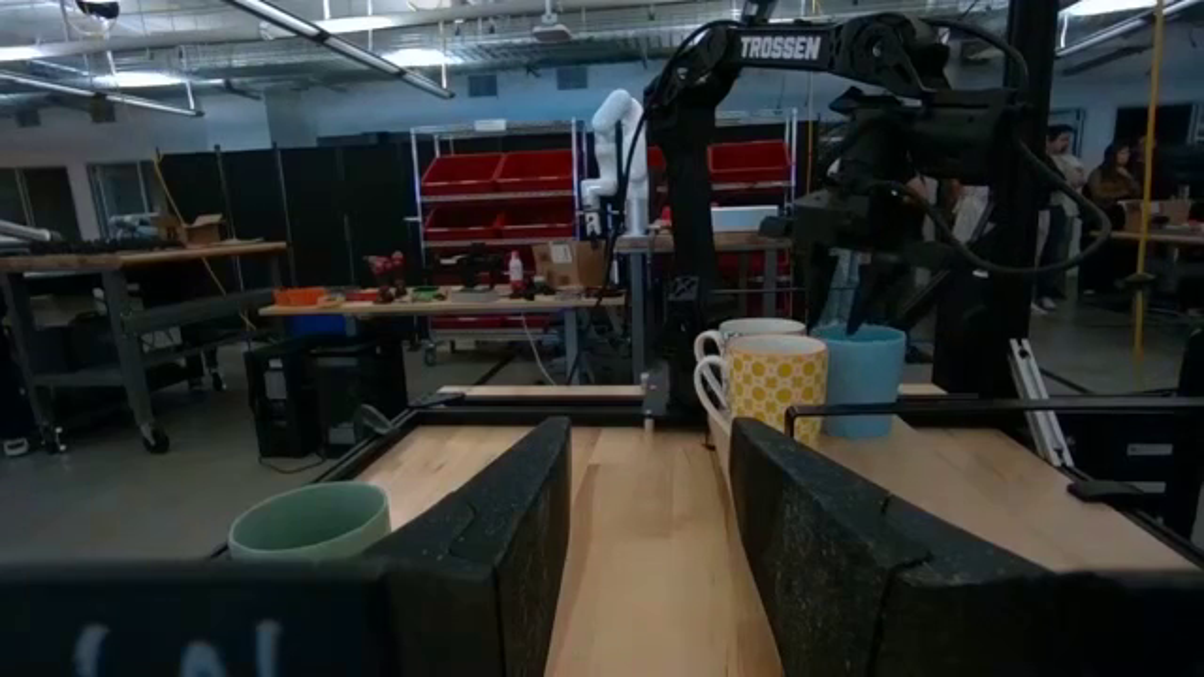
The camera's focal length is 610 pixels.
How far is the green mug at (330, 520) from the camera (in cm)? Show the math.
True size ≈ 9.5 cm
Opposite edges: (236, 520), (390, 520)
Apparent size = 390 - 236 = 154 px
Distance from the camera = focal length · true size / apparent size = 610 · 9.5 / 154 = 37.6 cm
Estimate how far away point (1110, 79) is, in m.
4.668
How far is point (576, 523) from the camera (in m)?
0.538
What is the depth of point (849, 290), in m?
0.609
